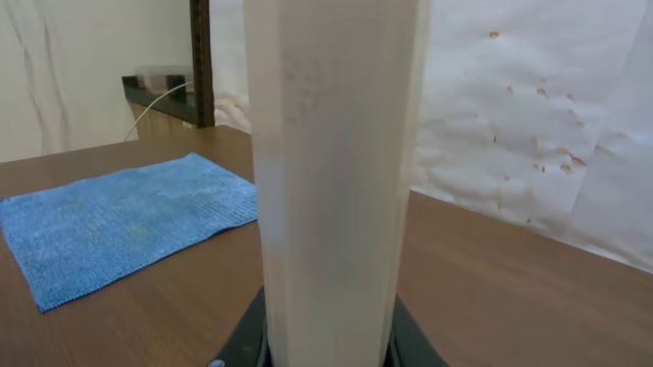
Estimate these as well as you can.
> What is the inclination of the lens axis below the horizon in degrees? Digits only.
24
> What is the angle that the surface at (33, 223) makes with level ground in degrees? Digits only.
1
